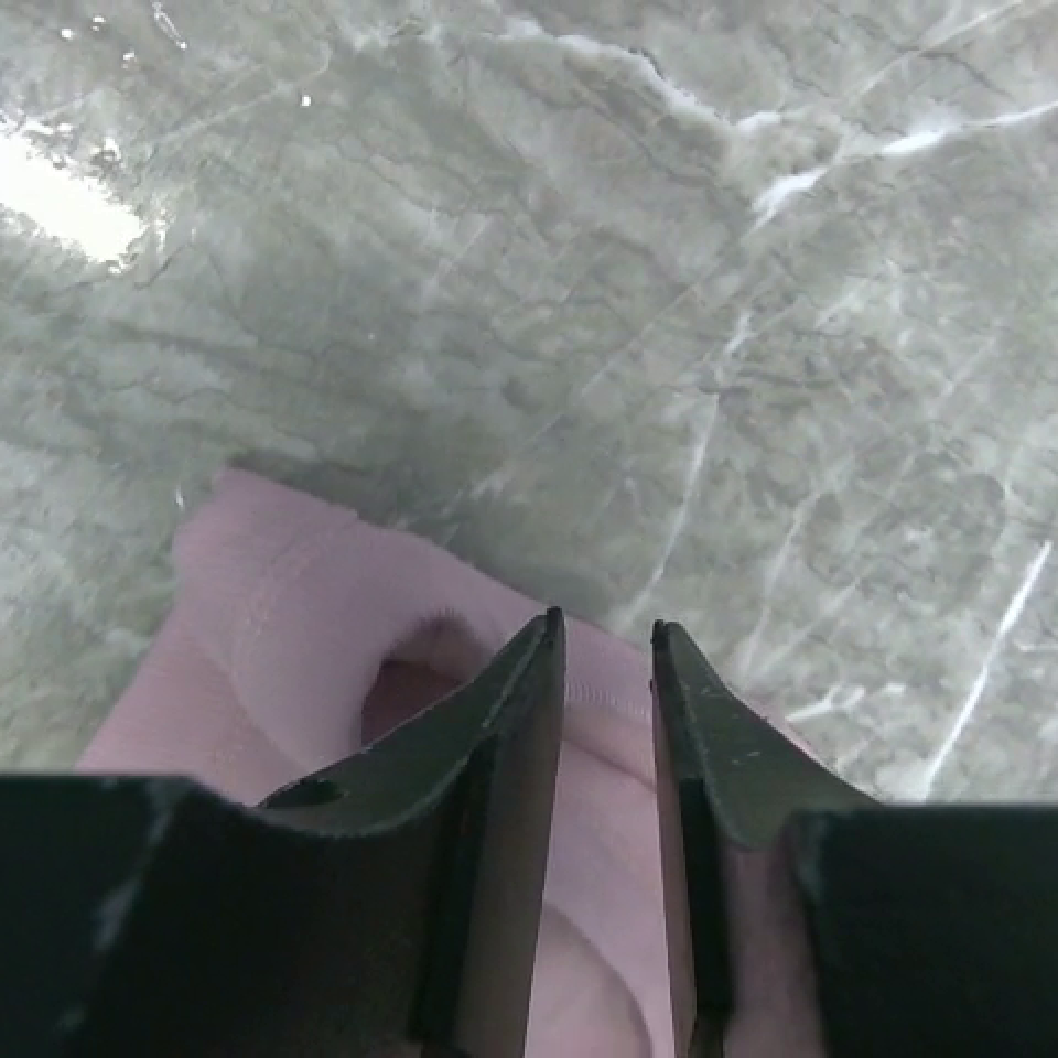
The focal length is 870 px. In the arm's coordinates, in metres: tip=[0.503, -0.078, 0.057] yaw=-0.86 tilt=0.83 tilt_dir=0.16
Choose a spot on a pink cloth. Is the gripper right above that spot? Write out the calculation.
Pink cloth: pixel (294, 640)
Where the gripper would land: (519, 583)
Error right in the image ≈ -0.047 m
Error up in the image ≈ -0.003 m
Image right, in the arm's axes = (cos(yaw), sin(yaw)) = (cos(-0.86), sin(-0.86)) = (0.652, -0.758)
Image up, in the arm's axes = (-sin(yaw), cos(yaw)) = (0.758, 0.652)
Move = error right × image right + error up × image up = -0.047 × (0.652, -0.758) + (-0.003) × (0.758, 0.652) = (-0.033, 0.034) m
New position = tip + move = (0.503, -0.078) + (-0.033, 0.034) = (0.470, -0.044) m
Distance to move = √((-0.033)² + 0.034²) = 0.047 m
Lined up (within 0.02 m)? 0.047 ≥ 0.02, so no
